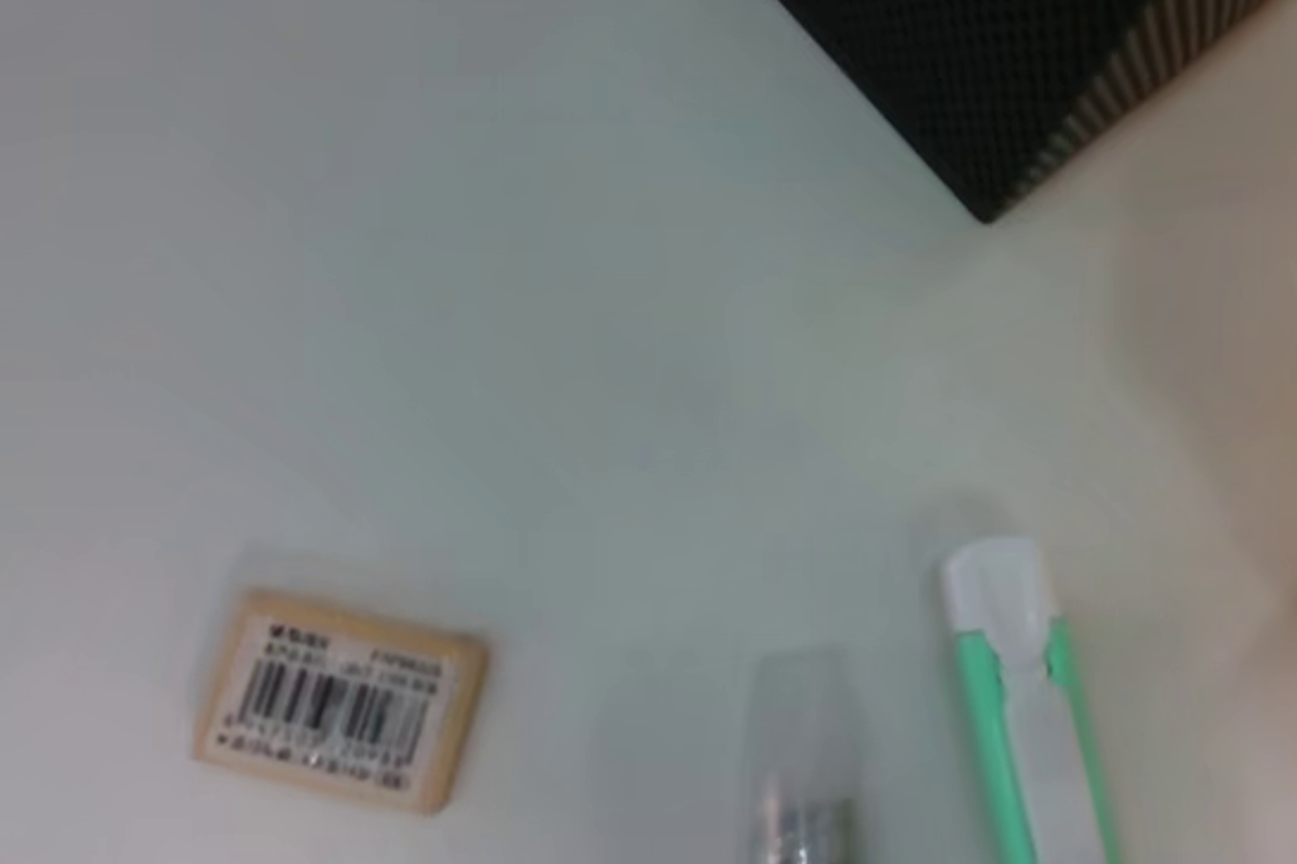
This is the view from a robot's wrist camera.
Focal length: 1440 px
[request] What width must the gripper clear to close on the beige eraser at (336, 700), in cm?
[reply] I'd estimate 2.2 cm.
